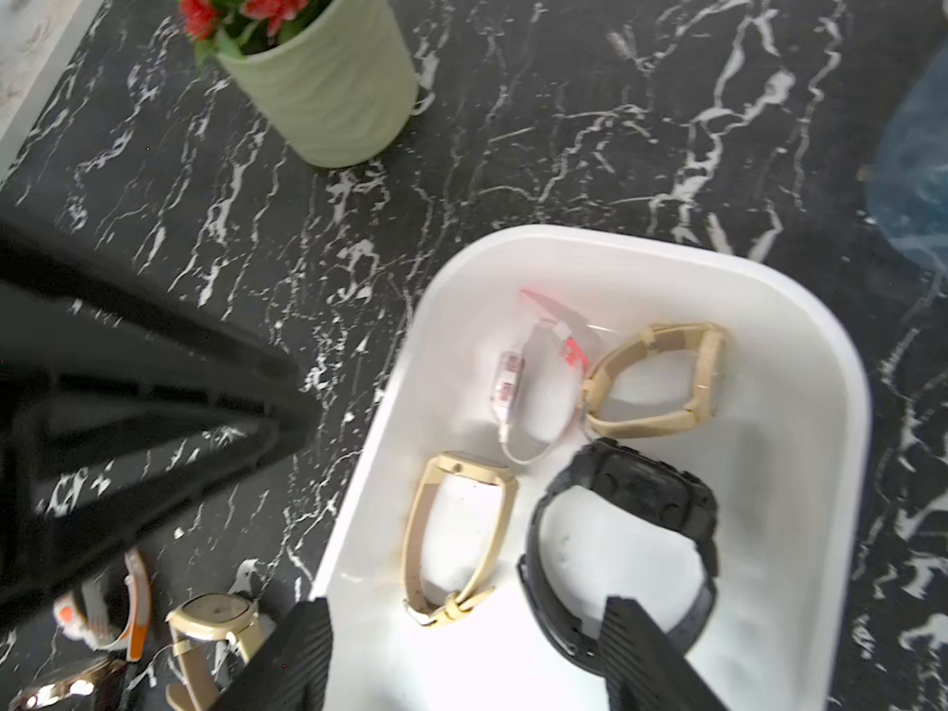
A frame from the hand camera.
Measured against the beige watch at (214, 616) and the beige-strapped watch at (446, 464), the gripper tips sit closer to the beige-strapped watch.
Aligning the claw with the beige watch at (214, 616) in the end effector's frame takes 135 mm to the left and 134 mm down.
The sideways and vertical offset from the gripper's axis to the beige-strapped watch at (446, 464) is 16 mm to the left and 55 mm down.
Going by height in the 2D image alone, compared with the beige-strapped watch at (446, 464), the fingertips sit lower.
